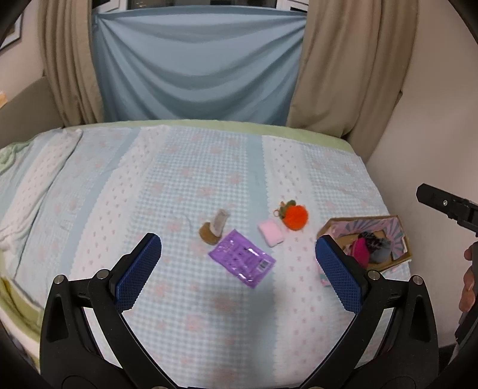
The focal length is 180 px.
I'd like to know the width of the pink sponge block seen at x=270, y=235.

6.0 centimetres

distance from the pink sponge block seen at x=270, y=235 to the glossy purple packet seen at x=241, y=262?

12.4 centimetres

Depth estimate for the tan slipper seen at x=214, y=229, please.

49.7 centimetres

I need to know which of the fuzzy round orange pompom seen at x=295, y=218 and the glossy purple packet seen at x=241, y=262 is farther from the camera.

The fuzzy round orange pompom

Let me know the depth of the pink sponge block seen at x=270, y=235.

53.3 centimetres

